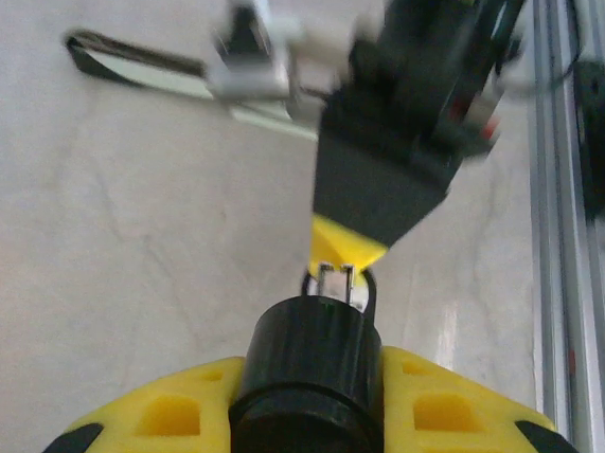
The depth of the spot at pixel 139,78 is 33.2 centimeters.
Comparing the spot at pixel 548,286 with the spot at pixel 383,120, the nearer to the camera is the spot at pixel 383,120.
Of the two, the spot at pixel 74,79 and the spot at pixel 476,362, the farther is the spot at pixel 74,79.
